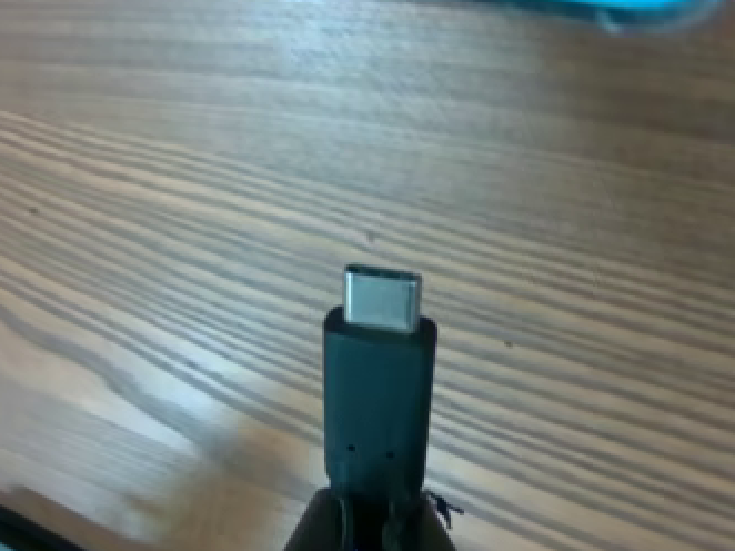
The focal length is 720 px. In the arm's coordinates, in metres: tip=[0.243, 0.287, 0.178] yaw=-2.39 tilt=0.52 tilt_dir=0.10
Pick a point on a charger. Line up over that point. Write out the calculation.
Charger: pixel (380, 361)
Going straight down, the gripper lands at: (587, 297)
Gap right in the picture ≈ 0.005 m (measured in the arm's xy plane; from this camera angle, the point appears left of the landing spot)
Gap up in the picture ≈ 0.024 m (measured in the arm's xy plane; from this camera angle, the point appears below the landing spot)
Picture right, in the arm's axes = (cos(yaw), sin(yaw)) = (cos(-2.39), sin(-2.39)) = (-0.731, -0.683)
Picture up, in the arm's axes = (-sin(yaw), cos(yaw)) = (0.683, -0.731)
Move = gap right · picture right + gap up · picture up = 0.005 · (-0.731, -0.683) + 0.024 · (0.683, -0.731) = (0.013, -0.021) m
New position = tip + move = (0.243, 0.287) + (0.013, -0.021) = (0.256, 0.266) m
Length of the move = √(0.013² + (-0.021)²) = 0.025 m
Lined up to begin with (within 0.02 m)? 0.025 ≥ 0.02, so no
